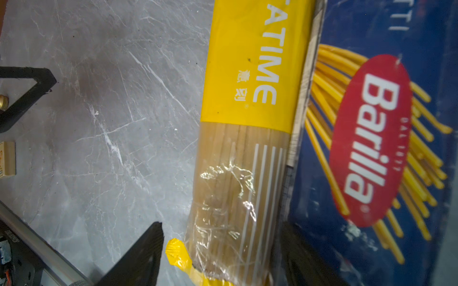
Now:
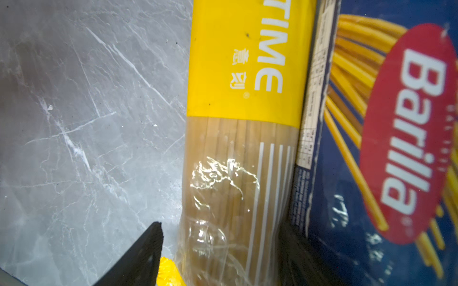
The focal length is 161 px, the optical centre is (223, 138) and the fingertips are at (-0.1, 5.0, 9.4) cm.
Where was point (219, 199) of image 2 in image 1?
[221, 188]
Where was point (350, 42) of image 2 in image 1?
[326, 66]
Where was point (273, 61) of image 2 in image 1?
[269, 79]
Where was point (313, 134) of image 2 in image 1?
[297, 138]
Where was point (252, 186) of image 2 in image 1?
[248, 180]
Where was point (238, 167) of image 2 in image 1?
[238, 163]
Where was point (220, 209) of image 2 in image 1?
[222, 197]
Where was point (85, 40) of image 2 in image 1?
[127, 61]
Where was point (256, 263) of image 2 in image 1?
[248, 244]
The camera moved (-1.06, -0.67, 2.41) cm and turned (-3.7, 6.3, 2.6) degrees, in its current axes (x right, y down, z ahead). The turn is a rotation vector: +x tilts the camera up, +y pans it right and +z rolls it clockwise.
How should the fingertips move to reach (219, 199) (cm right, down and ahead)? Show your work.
Match in image 1: (221, 188)
Lens distortion: small
Without the rotation = (221, 188) rotated by (3.7, -6.3, -2.6) degrees = (205, 178)
Shift in y = 178 - 199 = -21 px
Pixels from centre = 178 - 138 = 40 px
Depth = (focal length * move down - pixels from centre * move ahead) / shift = (161 * (-0.67) - 40 * 2.41) / (-21) = (-107.87 - 96.4) / (-21) = -204.27 / (-21) = 9.7 cm
Right of the camera: about -0.3 cm
Down from the camera: about 3.4 cm
From the fingertips = (right, down, depth) - fingertips = (-0.3, 3.4, 9.7) - (-0.1, 5.0, 9.4) = (-0.2, -1.6, 0.3) cm
Would closing now pinch that exact spot? maybe
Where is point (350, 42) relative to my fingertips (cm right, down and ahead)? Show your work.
Match in image 1: (326, 66)
Lens distortion: small
Without the rotation = (326, 66) rotated by (3.7, -6.3, -2.6) degrees = (302, 54)
Shift in x = 302 - 350 = -48 px
Pixels from centre = 302 - 223 = 79 px
Depth = (focal length * move right - pixels from centre * move ahead) / shift = (161 * (-1.06) - 79 * 2.41) / (-48) = (-170.66 - 190.39) / (-48) = -361.05 / (-48) = 7.5 cm
Right of the camera: about 6.0 cm
Down from the camera: about -4.2 cm
From the fingertips = (right, down, depth) - fingertips = (6.0, -4.2, 7.5) - (-0.1, 5.0, 9.4) = (6.1, -9.2, -1.9) cm
Would closing now pinch that exact spot? no
